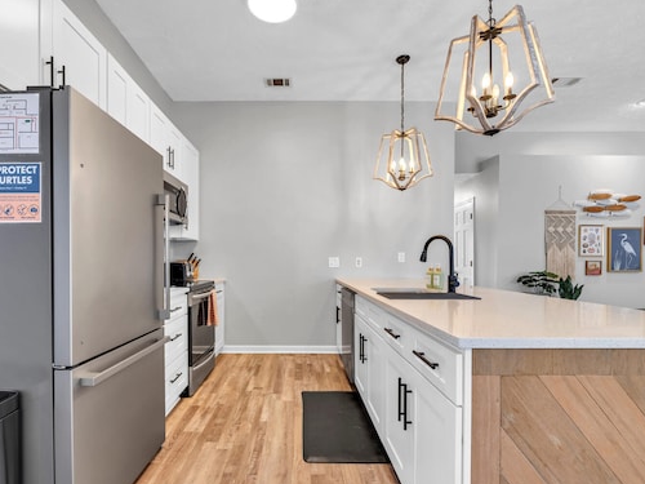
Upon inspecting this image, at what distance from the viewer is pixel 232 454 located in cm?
208

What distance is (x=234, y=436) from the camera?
2292mm

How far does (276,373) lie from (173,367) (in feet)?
3.88

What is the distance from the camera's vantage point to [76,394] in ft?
4.37

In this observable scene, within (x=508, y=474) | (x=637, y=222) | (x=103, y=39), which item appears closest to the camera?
(x=508, y=474)

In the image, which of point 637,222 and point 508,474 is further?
point 637,222

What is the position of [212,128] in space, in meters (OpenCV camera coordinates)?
(-1.27, -1.29, 4.52)

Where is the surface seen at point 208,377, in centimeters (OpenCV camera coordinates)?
(-104, 123, 345)

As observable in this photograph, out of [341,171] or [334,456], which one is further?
[341,171]

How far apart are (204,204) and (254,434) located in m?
2.83

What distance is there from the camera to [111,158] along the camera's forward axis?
1.63 metres

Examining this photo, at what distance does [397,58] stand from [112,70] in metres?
2.37

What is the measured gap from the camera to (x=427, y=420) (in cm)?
133

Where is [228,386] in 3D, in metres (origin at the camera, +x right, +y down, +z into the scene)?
(-0.79, 1.22, 3.21)

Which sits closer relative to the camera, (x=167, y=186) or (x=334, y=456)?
(x=334, y=456)

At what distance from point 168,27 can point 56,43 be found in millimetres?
1411

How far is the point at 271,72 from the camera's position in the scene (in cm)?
392

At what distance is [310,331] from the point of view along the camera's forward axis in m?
4.44

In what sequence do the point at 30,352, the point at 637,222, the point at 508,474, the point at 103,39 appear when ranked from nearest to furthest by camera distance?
the point at 508,474 → the point at 30,352 → the point at 103,39 → the point at 637,222

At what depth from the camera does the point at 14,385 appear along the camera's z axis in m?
1.31

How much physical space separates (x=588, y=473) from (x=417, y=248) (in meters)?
3.55

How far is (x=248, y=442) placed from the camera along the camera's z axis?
7.31ft

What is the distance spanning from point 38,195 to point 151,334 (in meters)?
0.90
